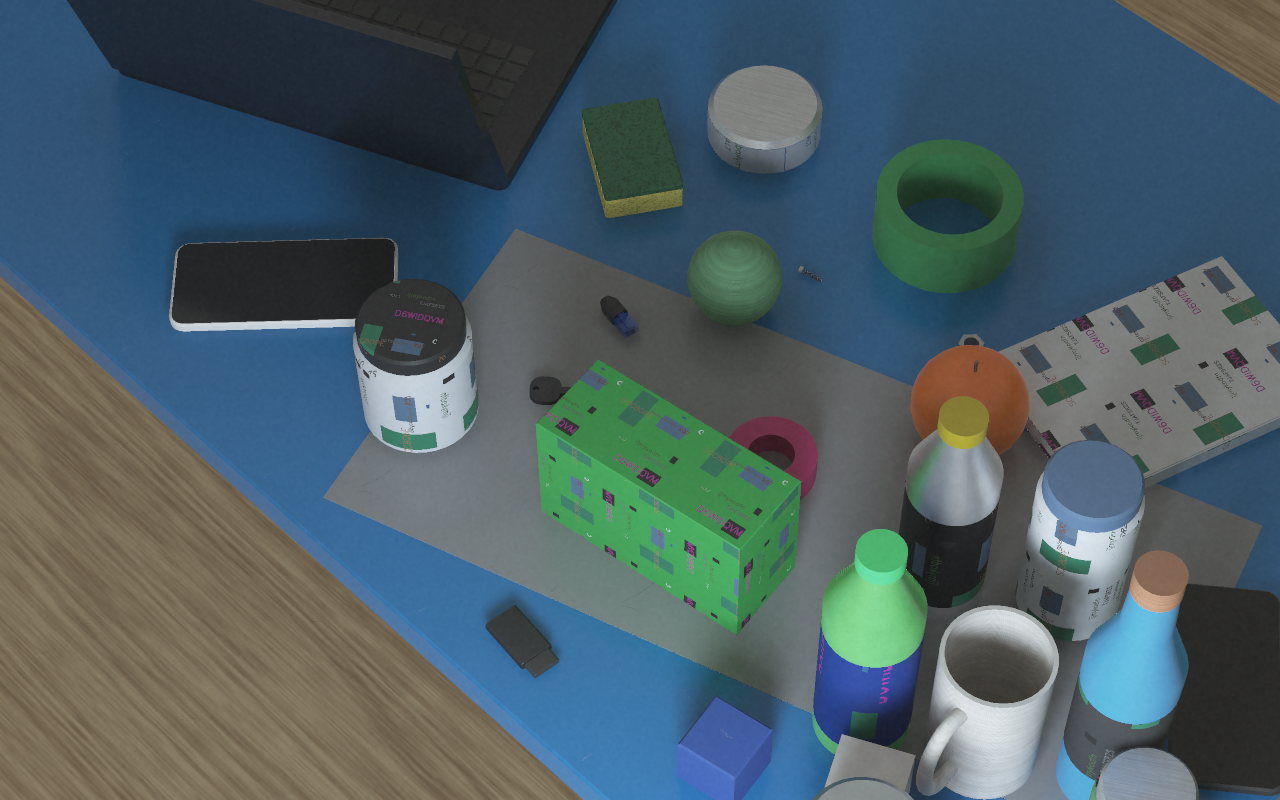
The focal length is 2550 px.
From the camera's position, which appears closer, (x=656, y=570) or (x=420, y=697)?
(x=656, y=570)

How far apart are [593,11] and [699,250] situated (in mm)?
292

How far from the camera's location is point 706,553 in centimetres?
160.7

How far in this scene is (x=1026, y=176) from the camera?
1.89 meters

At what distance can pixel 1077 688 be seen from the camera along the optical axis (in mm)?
1511

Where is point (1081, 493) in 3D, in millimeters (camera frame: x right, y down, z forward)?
(269, 57, 1551)

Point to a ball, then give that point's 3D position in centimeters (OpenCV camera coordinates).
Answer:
(734, 277), at (6.5, -8.5, 175.9)

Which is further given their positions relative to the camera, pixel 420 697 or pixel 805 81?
pixel 420 697

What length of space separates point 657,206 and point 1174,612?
1.940 ft

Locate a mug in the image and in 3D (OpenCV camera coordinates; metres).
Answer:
(977, 729), at (0.201, 0.196, 1.519)

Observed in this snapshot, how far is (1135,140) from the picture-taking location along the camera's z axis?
191.2cm

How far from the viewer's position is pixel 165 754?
267.4 cm

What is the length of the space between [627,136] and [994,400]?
0.37m

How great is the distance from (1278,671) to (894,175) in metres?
0.45

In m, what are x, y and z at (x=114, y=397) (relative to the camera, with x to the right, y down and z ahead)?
(-0.609, -0.003, 2.953)

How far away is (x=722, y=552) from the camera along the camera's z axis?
1592mm

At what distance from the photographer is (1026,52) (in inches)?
77.47

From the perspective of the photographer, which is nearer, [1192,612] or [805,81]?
[1192,612]

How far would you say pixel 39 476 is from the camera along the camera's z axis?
288.7 centimetres
